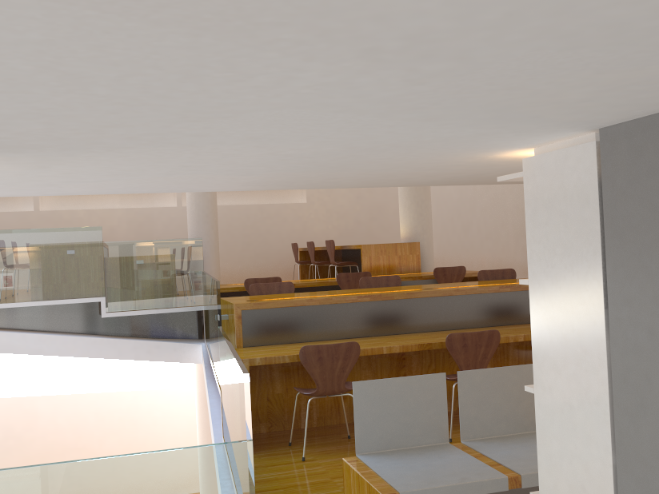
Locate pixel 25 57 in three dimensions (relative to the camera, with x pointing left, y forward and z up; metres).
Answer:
(0.40, 0.92, 0.25)

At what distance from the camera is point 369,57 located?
1010mm

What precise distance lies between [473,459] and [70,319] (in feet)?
19.1

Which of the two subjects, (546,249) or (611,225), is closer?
(611,225)

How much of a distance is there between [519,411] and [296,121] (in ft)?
7.97

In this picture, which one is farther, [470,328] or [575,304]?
[470,328]

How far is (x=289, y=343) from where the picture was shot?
510 cm

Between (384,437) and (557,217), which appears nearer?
(557,217)

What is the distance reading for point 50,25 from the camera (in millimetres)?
802

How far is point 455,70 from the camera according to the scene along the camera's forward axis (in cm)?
112

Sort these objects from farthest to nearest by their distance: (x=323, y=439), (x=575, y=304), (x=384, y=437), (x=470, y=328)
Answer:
(x=470, y=328), (x=323, y=439), (x=384, y=437), (x=575, y=304)

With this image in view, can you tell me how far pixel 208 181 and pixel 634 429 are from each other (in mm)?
1654

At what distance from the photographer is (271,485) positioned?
387 centimetres

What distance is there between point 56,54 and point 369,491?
7.70 feet

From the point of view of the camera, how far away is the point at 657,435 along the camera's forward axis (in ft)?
5.48

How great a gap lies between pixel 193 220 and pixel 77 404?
375 cm

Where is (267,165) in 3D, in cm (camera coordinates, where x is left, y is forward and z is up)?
(20, 222, 26)

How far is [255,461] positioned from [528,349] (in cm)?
243

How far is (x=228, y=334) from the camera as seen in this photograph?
5.32 m

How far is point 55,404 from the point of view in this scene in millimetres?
10990

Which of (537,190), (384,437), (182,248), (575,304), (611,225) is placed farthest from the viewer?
(182,248)

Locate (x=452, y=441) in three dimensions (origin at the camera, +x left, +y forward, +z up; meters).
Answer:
(-0.79, 4.57, -1.25)

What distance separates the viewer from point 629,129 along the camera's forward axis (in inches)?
67.2
